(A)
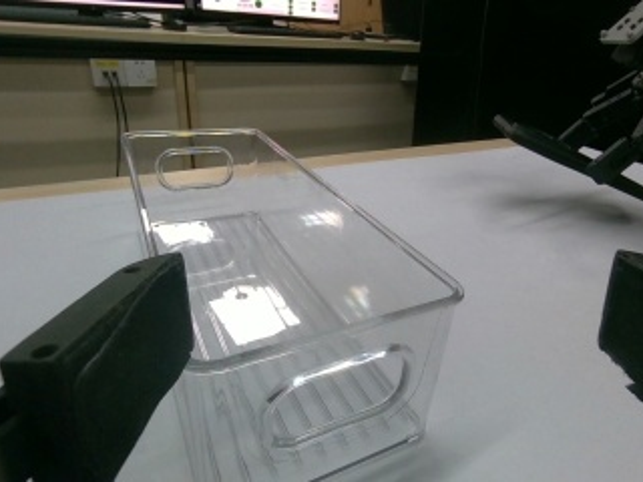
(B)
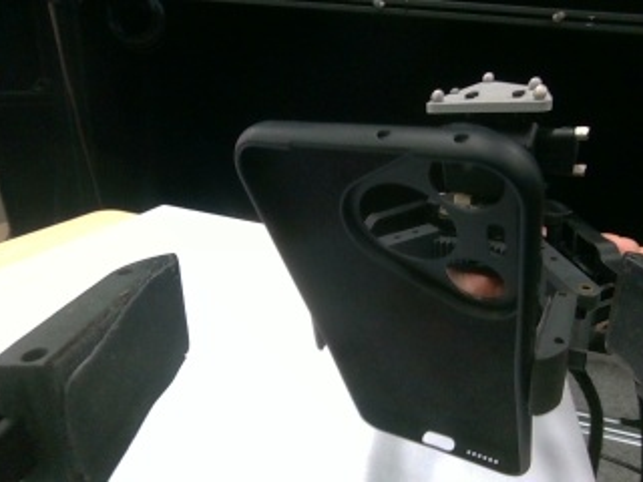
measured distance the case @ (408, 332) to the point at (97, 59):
1.508 meters.
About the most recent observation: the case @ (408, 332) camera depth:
0.143 meters.
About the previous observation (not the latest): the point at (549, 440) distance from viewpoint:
0.187 meters.
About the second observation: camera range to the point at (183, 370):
0.305 meters.
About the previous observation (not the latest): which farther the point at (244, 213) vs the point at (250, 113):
The point at (250, 113).
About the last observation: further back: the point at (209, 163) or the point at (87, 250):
The point at (209, 163).
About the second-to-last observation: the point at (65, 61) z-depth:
1.251 meters.
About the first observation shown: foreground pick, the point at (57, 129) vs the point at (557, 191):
The point at (557, 191).
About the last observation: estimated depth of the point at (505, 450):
0.164 meters.
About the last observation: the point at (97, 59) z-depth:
1.350 meters.
